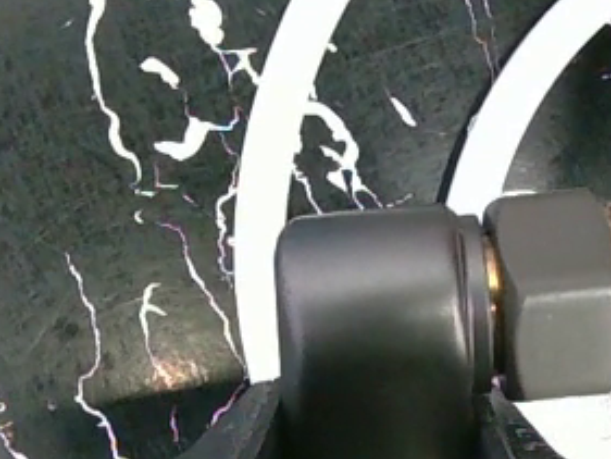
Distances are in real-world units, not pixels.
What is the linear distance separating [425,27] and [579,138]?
5.5cm

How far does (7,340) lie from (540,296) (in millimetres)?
186

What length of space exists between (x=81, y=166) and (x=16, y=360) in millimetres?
58

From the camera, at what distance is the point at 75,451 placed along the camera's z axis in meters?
0.25

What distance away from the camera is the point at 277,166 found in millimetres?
237

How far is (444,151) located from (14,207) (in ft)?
0.40

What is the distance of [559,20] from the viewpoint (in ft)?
0.76

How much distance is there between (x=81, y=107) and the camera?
24.8cm

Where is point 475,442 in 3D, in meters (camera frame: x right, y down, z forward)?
(0.025, 0.032, 0.122)

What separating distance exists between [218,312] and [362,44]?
0.09 m

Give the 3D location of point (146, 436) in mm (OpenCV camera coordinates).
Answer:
(-46, 60, 246)

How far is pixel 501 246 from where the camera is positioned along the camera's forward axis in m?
0.11

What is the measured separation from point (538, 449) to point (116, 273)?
0.16 meters

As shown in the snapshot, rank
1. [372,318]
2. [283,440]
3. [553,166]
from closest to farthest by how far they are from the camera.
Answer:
[372,318]
[283,440]
[553,166]

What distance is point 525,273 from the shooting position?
0.10 meters

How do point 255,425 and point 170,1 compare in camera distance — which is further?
point 170,1

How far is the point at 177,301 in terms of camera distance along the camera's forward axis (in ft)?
0.81

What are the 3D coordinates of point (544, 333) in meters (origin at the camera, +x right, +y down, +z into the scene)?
(0.030, 0.013, 0.103)

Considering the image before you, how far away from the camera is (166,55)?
0.25 metres

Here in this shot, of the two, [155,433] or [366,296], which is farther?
[155,433]

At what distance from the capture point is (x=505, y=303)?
10.6 cm

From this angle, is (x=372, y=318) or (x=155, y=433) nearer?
(x=372, y=318)

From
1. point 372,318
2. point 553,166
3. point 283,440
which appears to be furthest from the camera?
point 553,166
